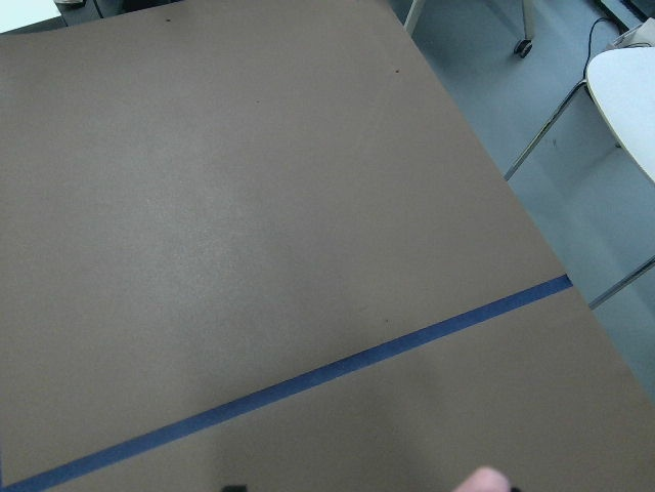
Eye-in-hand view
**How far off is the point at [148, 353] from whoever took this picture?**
approx. 31.7 cm

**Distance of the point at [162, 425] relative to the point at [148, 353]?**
approx. 4.9 cm

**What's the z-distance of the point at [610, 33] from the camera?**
approx. 176.1 cm

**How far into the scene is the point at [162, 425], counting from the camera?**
approx. 29.6 cm

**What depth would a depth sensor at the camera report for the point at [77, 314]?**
approx. 32.9 cm

